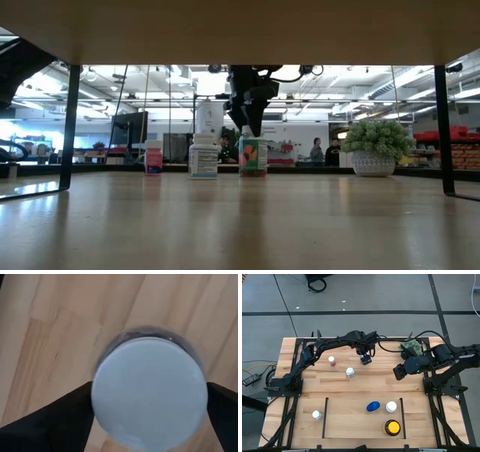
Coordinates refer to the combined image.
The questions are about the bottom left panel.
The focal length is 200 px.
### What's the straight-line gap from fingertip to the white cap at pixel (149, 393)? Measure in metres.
approx. 0.028 m

